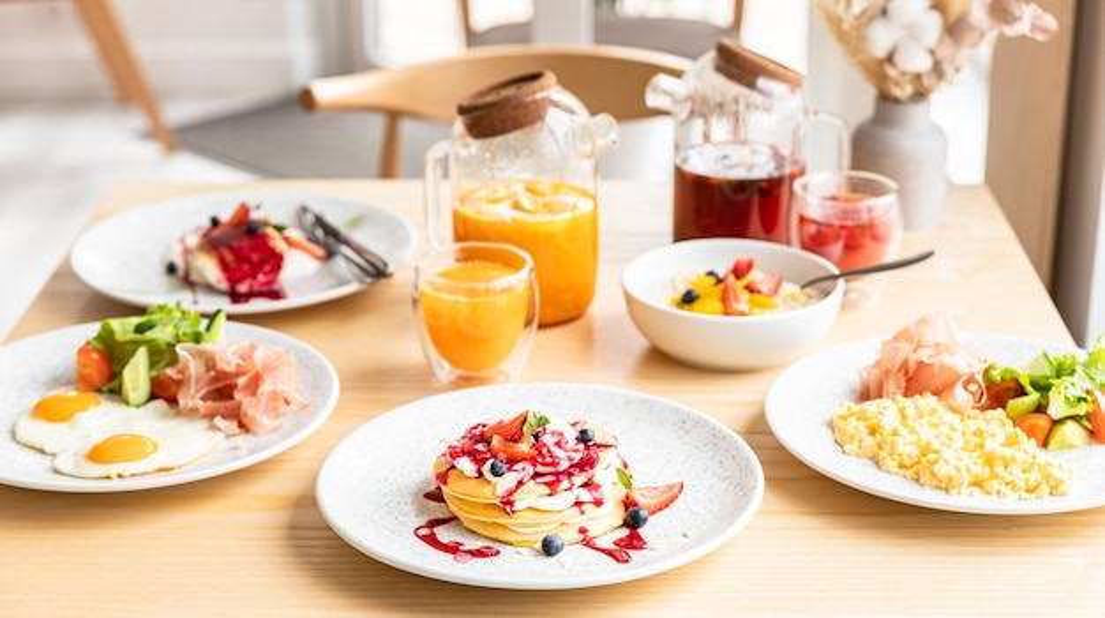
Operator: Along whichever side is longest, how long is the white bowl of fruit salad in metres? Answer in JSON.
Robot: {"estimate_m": 0.15}
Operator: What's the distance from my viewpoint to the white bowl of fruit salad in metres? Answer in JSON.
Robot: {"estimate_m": 1.59}
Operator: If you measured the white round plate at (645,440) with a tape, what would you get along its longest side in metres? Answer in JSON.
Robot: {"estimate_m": 0.27}
